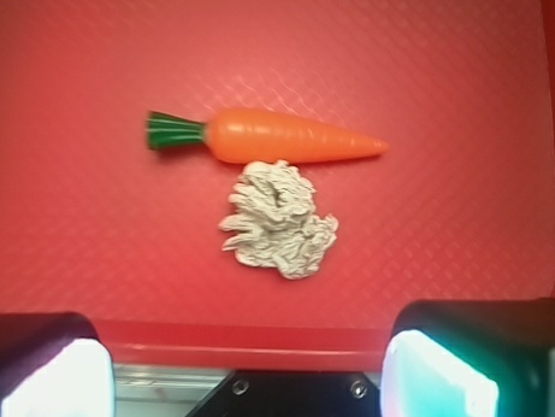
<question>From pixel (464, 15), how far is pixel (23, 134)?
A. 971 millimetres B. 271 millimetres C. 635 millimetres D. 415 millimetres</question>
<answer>B</answer>
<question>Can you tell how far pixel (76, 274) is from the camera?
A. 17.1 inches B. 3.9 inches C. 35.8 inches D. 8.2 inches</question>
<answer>D</answer>
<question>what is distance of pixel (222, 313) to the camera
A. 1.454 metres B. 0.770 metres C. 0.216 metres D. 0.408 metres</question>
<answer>C</answer>
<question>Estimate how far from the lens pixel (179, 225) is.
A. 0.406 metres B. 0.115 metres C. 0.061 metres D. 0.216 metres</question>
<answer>D</answer>
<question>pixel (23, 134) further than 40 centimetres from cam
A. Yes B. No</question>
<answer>B</answer>
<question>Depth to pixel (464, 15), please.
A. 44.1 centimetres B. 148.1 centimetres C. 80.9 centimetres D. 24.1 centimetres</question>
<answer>D</answer>
